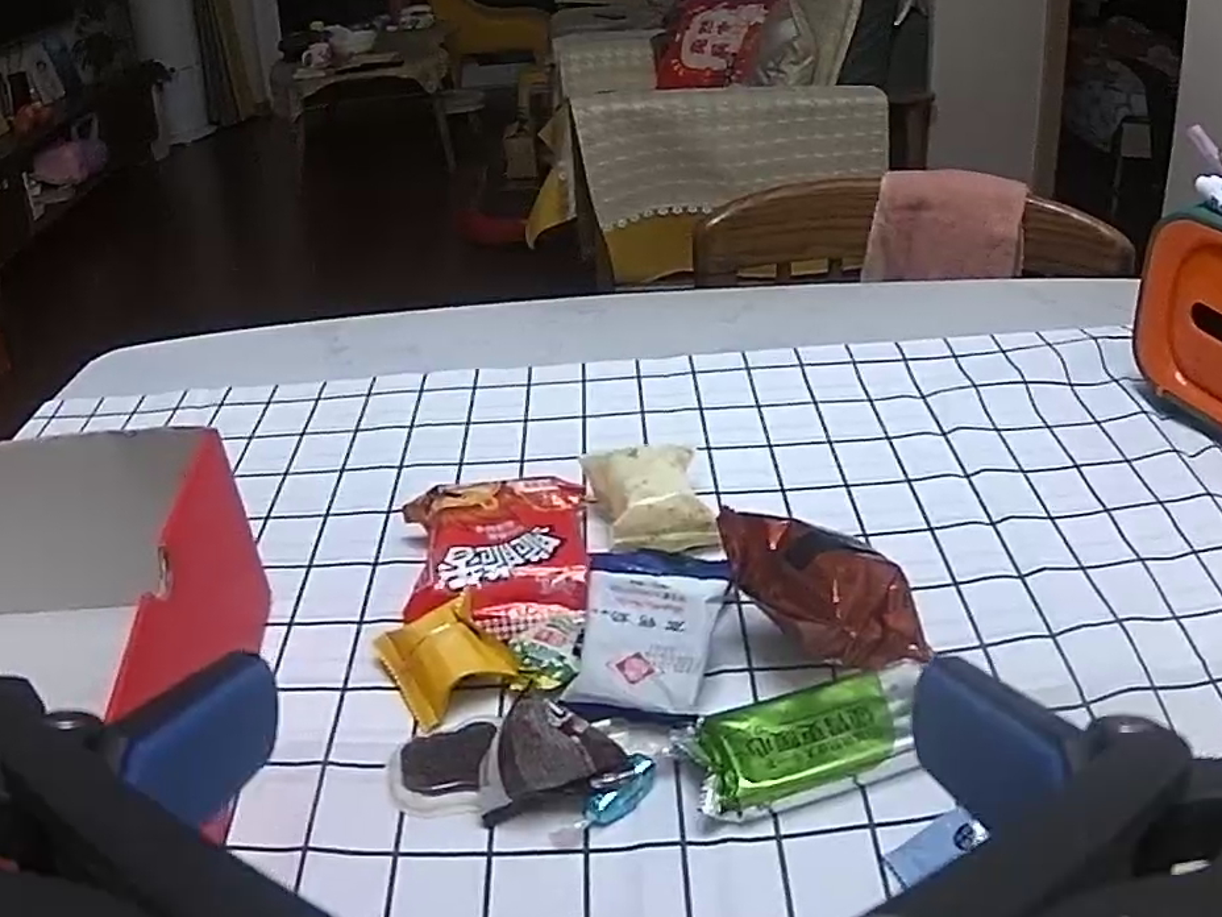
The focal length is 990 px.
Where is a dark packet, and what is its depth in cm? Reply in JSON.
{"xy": [822, 585], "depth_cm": 40.1}
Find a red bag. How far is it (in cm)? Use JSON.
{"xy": [705, 32], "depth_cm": 259.7}
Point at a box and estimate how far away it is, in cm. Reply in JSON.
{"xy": [98, 568], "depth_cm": 48.8}
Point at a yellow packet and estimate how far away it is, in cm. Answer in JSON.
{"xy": [435, 651], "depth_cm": 43.9}
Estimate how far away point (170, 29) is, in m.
4.20
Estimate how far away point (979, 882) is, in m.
0.06
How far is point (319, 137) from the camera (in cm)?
409.9
